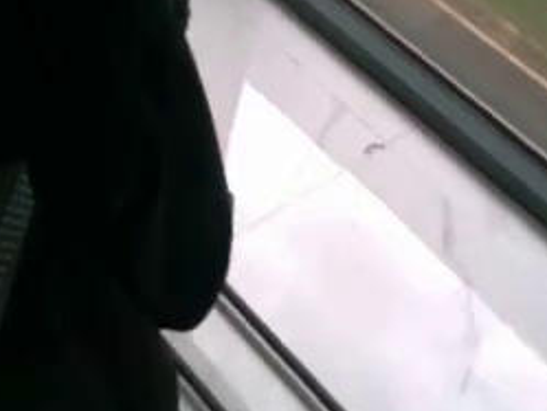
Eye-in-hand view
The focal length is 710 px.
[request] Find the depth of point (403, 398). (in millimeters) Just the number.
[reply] 1136
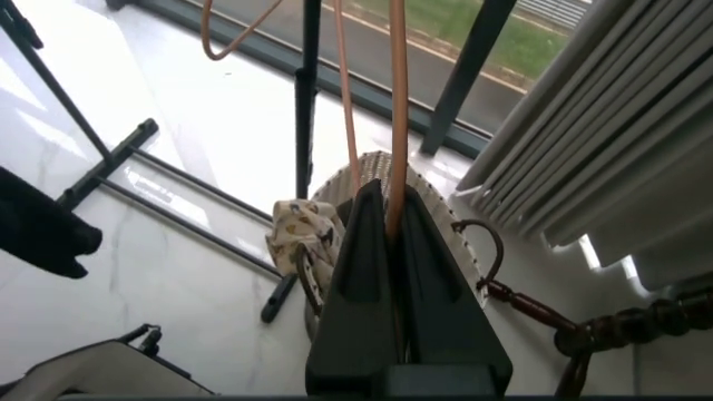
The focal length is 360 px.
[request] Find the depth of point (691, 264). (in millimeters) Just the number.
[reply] 1091
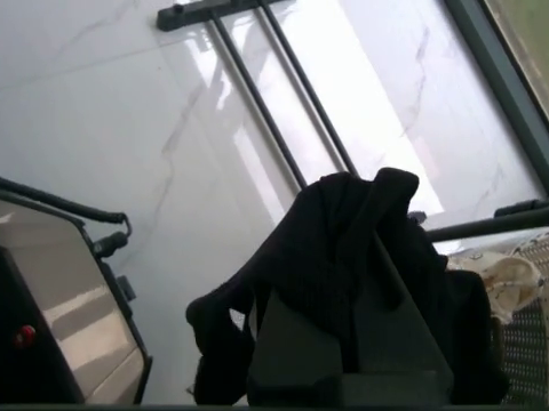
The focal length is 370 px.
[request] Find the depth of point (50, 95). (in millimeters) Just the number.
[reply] 819
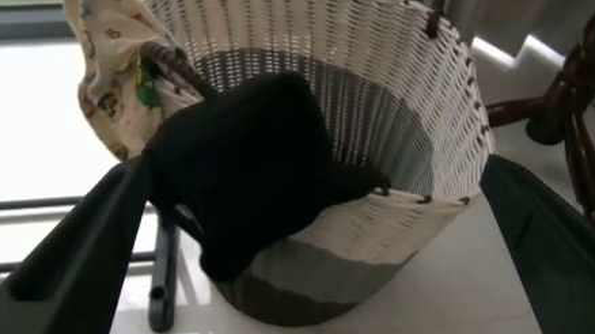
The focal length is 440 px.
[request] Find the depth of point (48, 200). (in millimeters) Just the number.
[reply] 852
